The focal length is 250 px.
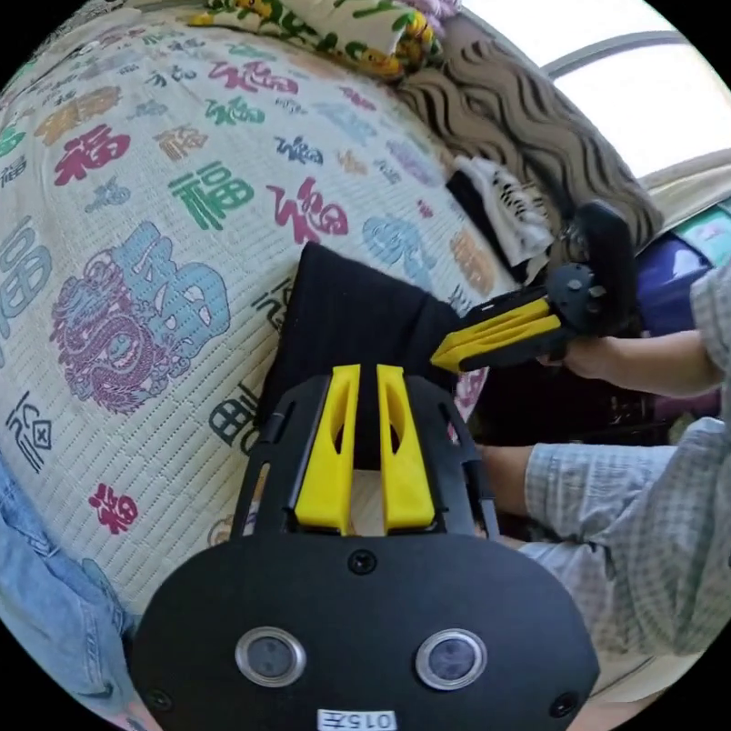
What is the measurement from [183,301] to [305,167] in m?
0.224

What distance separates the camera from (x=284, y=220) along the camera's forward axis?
0.756ft

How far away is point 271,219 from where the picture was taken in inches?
8.77

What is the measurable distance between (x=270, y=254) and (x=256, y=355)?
99mm

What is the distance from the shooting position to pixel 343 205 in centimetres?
27.9

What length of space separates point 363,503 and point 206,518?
0.477 ft

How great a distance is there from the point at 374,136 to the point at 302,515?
1.834ft

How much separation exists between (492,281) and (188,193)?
0.529 meters

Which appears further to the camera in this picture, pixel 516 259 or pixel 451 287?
pixel 516 259

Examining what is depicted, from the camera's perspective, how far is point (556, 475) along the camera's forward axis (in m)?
0.268

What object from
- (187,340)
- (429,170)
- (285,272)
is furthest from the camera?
(429,170)

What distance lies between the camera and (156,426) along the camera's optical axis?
0.478ft

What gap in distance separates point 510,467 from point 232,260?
17.82 inches

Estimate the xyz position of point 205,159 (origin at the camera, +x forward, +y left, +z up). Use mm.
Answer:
(187, 174, 221)

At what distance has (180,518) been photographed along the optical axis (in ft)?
0.463

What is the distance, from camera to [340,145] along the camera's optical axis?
0.992 feet

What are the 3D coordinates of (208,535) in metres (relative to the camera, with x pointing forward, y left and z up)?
(0.150, 0.122, -0.132)

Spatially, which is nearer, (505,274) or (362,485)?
(362,485)

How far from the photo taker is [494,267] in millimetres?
502

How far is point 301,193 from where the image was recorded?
0.247 m

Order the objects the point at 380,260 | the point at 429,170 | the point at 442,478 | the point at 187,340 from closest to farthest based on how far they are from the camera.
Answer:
the point at 442,478 → the point at 187,340 → the point at 380,260 → the point at 429,170

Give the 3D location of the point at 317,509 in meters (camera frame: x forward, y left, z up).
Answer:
(0.063, 0.013, -0.039)

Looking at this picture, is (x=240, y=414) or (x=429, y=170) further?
(x=429, y=170)
